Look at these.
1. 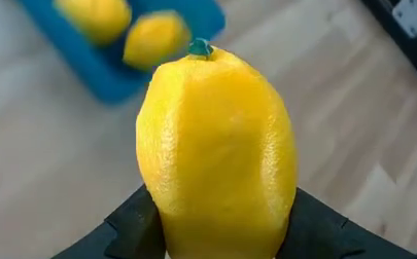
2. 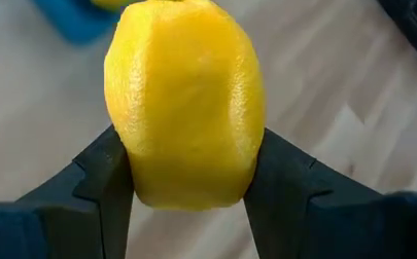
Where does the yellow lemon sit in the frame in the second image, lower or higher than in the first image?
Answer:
Higher
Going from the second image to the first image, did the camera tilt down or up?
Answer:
Up
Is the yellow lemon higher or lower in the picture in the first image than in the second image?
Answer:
Lower
